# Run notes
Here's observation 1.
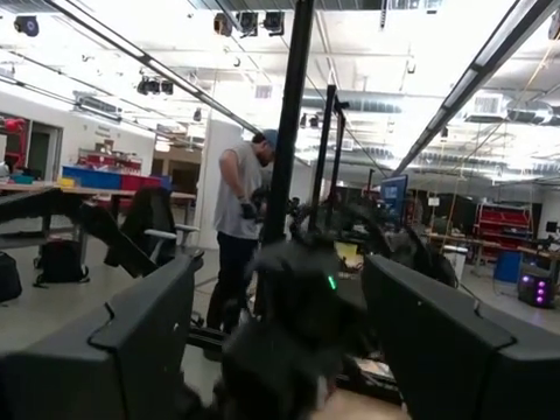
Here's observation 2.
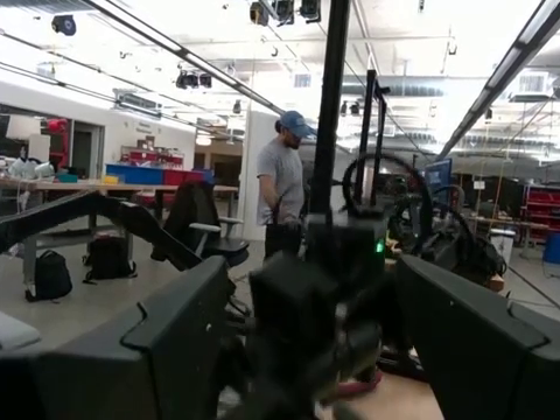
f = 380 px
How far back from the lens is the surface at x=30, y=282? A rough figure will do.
10 feet
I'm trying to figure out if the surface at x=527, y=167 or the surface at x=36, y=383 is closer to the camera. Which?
the surface at x=36, y=383
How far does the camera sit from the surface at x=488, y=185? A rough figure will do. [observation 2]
18 feet
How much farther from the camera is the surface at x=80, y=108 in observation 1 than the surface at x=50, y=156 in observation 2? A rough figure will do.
6 feet
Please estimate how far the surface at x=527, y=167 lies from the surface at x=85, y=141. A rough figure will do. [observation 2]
21 feet
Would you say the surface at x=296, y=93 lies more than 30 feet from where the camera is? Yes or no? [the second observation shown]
no
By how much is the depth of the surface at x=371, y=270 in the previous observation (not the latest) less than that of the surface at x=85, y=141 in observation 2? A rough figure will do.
18 feet
